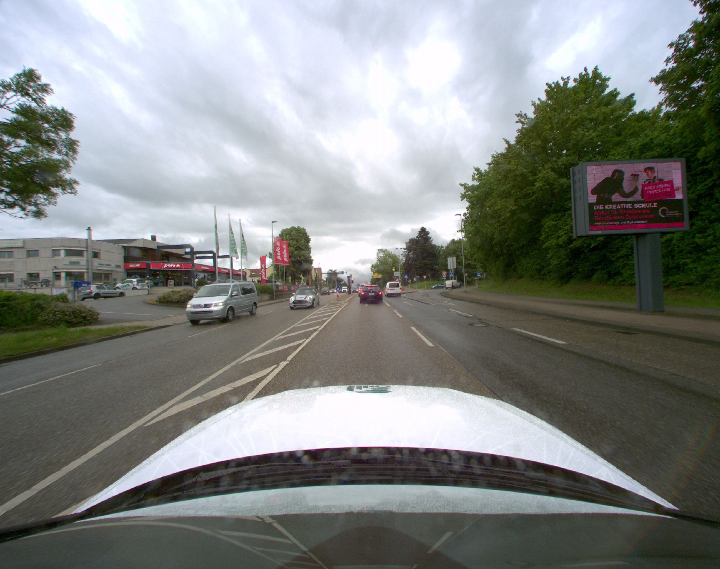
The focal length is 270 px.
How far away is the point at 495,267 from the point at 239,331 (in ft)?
113

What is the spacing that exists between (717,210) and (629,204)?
20.2ft

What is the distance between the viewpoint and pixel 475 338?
723cm

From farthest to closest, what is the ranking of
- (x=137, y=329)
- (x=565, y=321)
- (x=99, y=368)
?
(x=137, y=329)
(x=565, y=321)
(x=99, y=368)

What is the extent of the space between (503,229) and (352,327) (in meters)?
22.6

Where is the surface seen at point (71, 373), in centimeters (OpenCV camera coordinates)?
(-599, 182, 549)

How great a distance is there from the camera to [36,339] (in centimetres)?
847

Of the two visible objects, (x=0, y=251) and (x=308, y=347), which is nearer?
(x=308, y=347)

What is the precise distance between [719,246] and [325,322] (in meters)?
17.4

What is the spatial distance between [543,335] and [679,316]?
18.6 feet

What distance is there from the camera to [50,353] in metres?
7.84

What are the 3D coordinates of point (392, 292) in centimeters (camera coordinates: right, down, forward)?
(327, 115, 3172)

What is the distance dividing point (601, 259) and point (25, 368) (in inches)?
1053

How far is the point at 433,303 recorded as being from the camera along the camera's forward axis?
19.8 metres

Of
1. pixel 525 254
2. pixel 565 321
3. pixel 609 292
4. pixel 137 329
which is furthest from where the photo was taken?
pixel 525 254

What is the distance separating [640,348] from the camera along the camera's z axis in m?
5.80

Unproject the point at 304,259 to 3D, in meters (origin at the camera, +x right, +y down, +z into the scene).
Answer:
(-15.23, -5.89, 67.91)

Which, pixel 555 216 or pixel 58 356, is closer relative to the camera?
pixel 58 356

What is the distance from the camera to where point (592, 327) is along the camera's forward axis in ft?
28.0

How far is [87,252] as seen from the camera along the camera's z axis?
35447mm

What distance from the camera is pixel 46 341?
8.34m

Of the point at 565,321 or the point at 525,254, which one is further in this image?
the point at 525,254

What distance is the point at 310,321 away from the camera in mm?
11532
